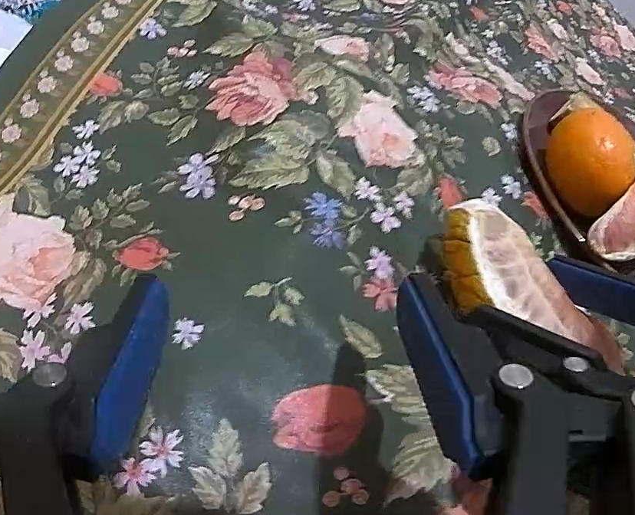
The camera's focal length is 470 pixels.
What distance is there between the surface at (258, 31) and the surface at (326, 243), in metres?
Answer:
about 0.154 m
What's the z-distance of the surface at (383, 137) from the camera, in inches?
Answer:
about 8.9 in
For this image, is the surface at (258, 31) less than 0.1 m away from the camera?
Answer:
no
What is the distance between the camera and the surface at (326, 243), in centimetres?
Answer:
about 18.2 cm
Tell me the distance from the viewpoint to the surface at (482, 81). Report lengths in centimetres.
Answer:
about 32.8 cm
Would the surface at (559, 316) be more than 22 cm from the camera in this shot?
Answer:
no
